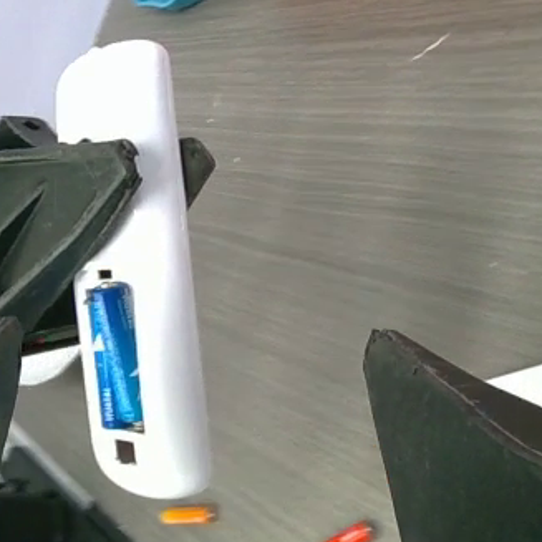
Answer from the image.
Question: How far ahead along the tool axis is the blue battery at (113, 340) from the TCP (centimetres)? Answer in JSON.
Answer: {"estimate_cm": 2.4}

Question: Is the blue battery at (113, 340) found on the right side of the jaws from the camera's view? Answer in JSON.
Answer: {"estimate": false}

